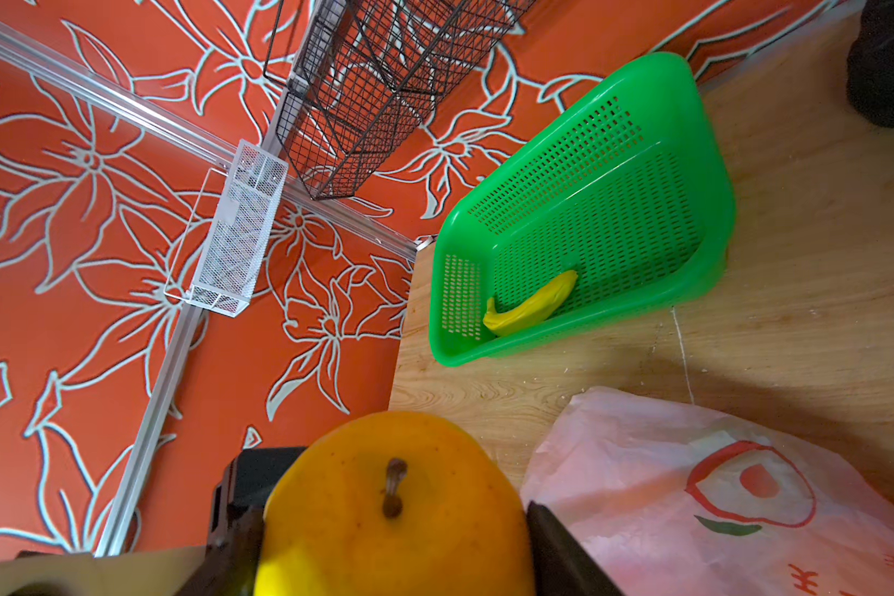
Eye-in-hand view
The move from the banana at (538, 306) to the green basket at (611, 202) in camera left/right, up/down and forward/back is 87 millimetres to the right, 124 millimetres up and 16 millimetres back.
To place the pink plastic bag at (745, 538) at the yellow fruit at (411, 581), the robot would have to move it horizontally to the left in the image.
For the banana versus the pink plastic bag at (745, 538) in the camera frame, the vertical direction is up.
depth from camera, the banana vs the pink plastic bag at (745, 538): farther
